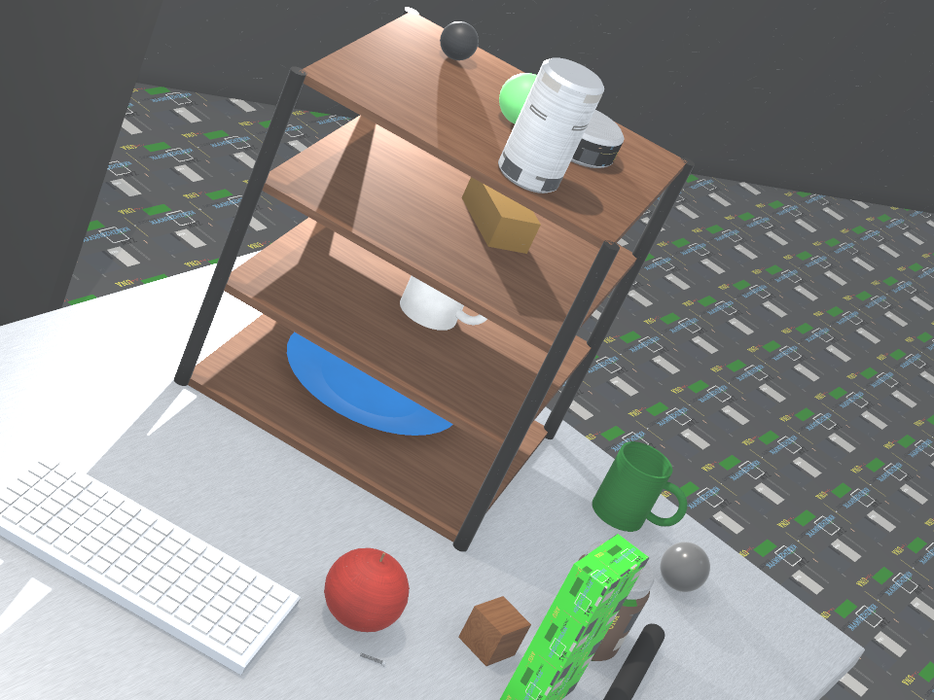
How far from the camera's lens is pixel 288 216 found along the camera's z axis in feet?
13.961

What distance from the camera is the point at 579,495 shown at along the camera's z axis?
84.90 inches

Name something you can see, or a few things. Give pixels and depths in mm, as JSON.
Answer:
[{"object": "keyboard", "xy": [142, 561], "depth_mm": 1738}, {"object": "mug", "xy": [636, 489], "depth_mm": 2099}]

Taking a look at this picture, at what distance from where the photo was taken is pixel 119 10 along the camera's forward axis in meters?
3.090

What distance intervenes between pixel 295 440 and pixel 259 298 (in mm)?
165

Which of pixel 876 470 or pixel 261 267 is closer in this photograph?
pixel 261 267

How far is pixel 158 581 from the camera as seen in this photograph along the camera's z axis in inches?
67.66

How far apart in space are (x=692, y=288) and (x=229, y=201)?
51.01 inches

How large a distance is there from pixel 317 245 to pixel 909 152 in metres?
3.994

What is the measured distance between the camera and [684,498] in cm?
211.0

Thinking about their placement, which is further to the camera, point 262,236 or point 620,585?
point 262,236

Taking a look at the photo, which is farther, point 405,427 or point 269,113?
point 269,113

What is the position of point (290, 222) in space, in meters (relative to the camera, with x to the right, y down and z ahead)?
(-0.411, -0.298, 4.236)

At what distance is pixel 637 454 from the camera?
2149mm

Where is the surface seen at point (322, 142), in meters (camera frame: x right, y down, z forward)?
(-0.161, -0.232, 2.032)

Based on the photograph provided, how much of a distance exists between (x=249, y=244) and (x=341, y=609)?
2.394m

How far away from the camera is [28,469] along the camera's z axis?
1.780m

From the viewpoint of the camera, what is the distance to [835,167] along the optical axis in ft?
18.581
